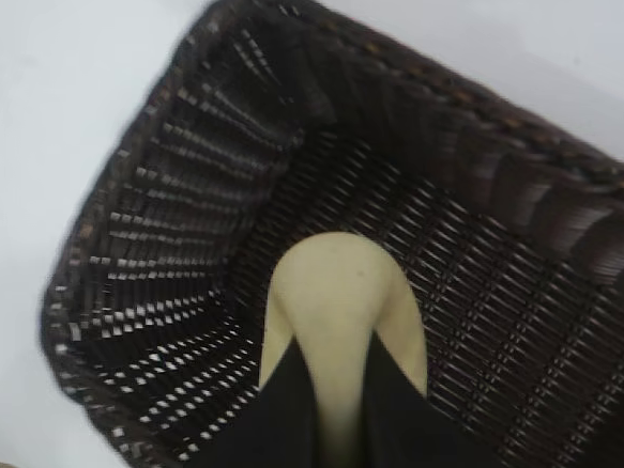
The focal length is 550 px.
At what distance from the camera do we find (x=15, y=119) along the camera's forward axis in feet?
1.403

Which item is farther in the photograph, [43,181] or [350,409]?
[43,181]

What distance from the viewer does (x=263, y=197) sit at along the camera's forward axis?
0.327 metres

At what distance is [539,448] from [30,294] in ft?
1.172

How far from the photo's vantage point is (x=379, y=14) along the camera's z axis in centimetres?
30.7

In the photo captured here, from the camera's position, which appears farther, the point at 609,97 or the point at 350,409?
the point at 609,97

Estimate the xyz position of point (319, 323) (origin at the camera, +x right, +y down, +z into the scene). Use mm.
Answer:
(1, 17, 100)

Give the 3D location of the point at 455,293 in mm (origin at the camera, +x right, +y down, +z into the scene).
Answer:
(78, 32, 292)

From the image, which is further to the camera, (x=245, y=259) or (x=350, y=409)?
(x=245, y=259)

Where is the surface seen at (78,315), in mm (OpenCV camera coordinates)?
(-110, 39, 260)

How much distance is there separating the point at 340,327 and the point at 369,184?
0.220 m

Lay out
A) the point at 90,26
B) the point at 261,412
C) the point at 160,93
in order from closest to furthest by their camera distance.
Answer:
the point at 261,412, the point at 160,93, the point at 90,26

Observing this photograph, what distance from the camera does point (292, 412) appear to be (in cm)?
8.2

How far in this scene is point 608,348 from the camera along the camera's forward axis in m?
0.270

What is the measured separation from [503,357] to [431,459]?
0.766 feet

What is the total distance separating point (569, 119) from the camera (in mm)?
271

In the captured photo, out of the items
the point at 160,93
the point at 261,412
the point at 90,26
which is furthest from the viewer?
the point at 90,26

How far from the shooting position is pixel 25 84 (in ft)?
1.402

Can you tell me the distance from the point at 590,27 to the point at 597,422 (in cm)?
19.9

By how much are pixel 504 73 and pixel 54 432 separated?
1.230ft

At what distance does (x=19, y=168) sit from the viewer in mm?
423

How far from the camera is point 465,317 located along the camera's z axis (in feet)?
0.951

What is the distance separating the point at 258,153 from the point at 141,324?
114 millimetres
